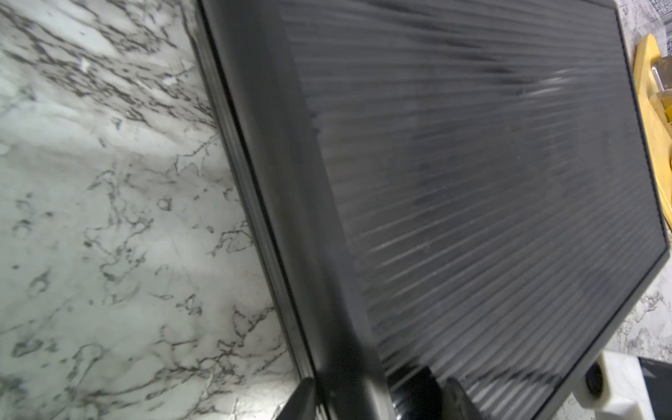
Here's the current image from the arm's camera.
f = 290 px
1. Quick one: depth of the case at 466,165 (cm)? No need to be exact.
Roughly 10 cm.
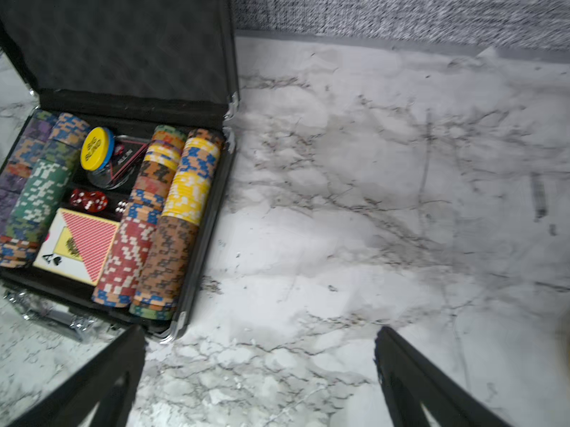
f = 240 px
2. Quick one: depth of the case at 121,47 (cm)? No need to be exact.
Roughly 24 cm.
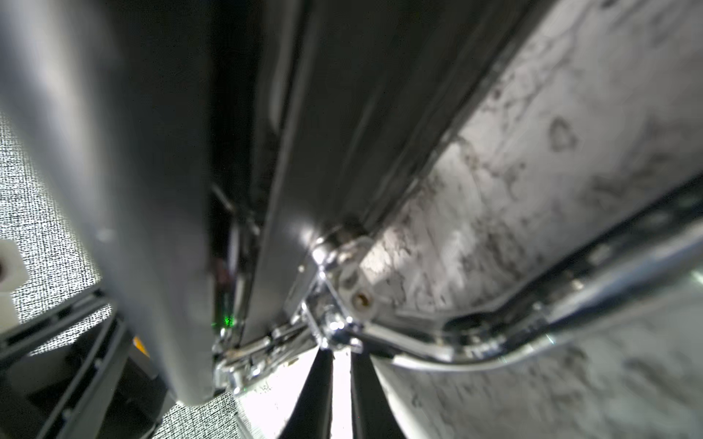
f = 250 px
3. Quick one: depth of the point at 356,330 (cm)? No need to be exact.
Roughly 7 cm.
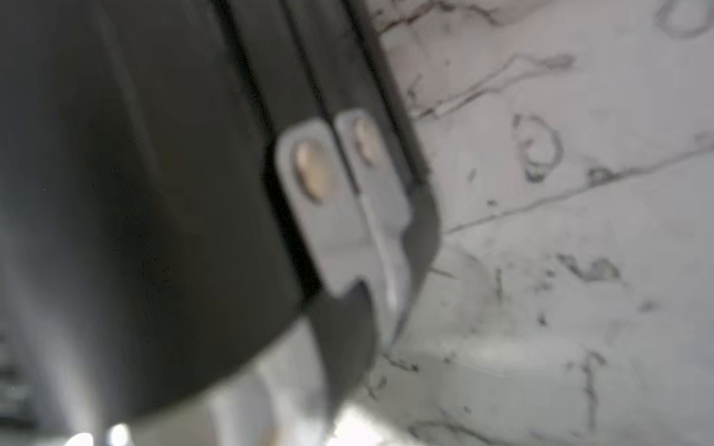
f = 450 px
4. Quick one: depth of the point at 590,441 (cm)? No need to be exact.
Roughly 9 cm.
